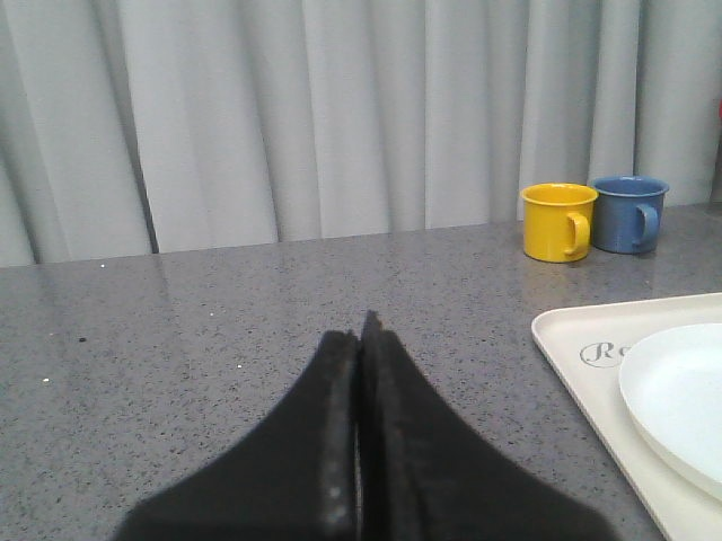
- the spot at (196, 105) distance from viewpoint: 64 cm.
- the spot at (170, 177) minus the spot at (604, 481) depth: 35 cm.
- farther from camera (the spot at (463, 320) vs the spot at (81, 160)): The spot at (81, 160).
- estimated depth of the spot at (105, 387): 43 cm.
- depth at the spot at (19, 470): 35 cm.
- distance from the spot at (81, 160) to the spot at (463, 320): 48 cm.
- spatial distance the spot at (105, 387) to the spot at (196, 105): 34 cm.
